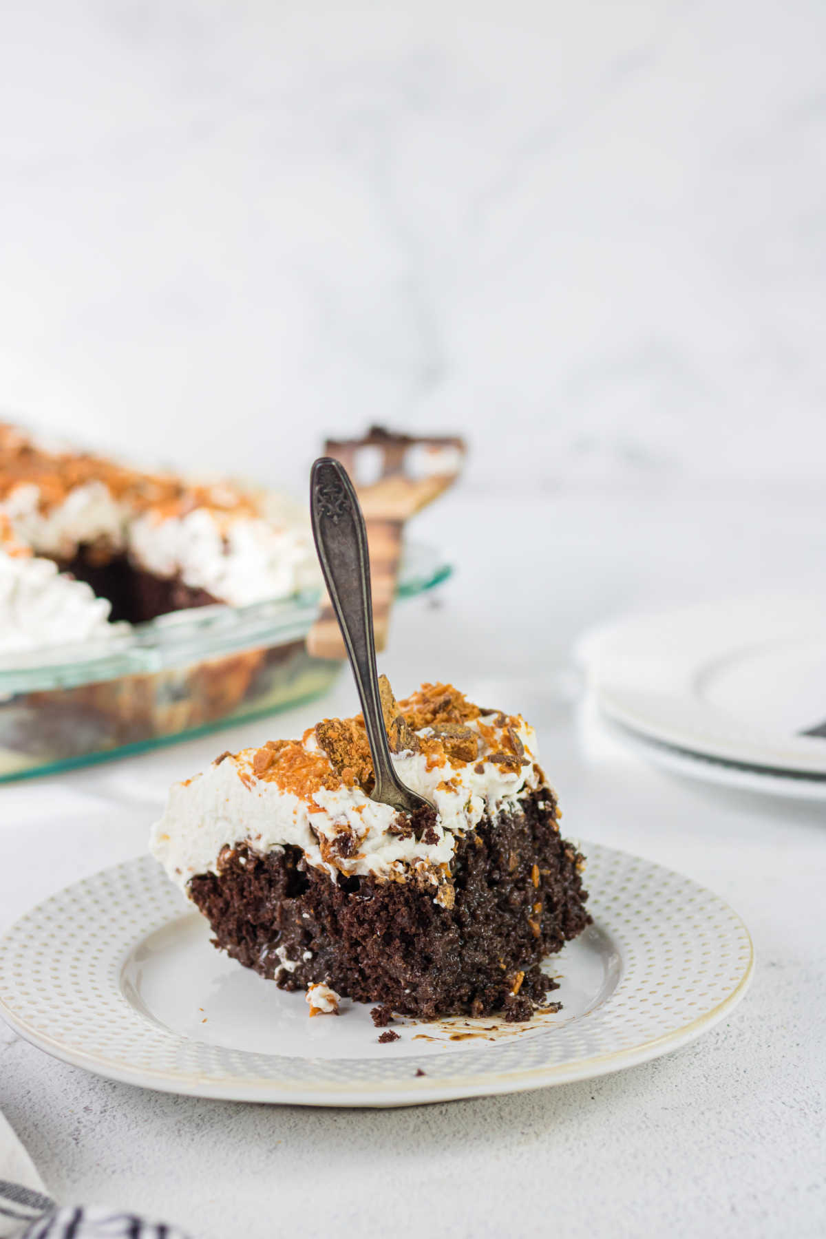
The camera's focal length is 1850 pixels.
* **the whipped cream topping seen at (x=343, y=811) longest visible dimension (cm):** 9
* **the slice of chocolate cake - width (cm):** 7
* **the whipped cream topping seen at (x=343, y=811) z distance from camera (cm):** 42
